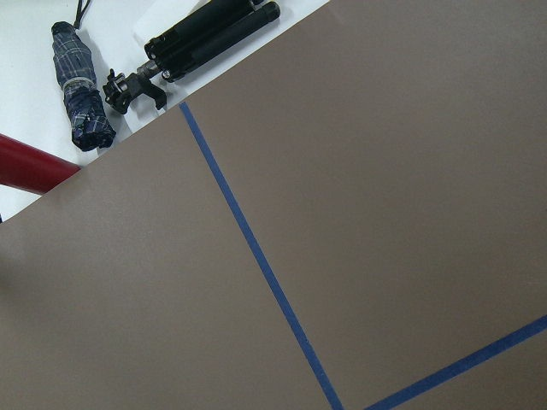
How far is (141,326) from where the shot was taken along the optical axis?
454 mm

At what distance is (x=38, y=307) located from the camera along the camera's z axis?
0.498 meters

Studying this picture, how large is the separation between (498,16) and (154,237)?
44.5 cm

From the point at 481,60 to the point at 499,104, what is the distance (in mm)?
52

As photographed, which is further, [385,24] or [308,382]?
[385,24]

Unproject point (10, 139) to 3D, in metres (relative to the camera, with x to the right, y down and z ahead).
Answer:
(-0.354, -0.091, 0.532)

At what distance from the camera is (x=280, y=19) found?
0.581 metres

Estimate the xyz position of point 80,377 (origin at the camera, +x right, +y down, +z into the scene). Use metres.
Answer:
(-0.225, 0.199, 0.463)

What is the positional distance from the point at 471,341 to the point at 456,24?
32.1 cm

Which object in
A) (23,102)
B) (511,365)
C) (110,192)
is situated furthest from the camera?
(23,102)

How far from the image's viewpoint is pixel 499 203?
37.4 cm

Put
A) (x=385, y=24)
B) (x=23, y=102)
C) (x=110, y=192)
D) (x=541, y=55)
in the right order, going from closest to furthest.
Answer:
(x=541, y=55) → (x=385, y=24) → (x=110, y=192) → (x=23, y=102)

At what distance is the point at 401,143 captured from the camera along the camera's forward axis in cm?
41.1

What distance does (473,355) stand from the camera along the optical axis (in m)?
0.357

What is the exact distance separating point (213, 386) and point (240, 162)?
0.803 ft

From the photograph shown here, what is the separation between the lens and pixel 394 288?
38.6 cm

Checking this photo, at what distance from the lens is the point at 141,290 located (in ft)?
1.518

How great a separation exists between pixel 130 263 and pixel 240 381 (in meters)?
0.188

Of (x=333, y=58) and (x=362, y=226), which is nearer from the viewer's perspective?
(x=362, y=226)

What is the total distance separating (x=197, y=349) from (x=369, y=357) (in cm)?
18.1

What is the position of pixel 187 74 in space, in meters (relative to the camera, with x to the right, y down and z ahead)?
(-0.133, -0.205, 0.614)

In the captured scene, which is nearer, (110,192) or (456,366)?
(456,366)

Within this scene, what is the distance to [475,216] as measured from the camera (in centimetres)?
37.8
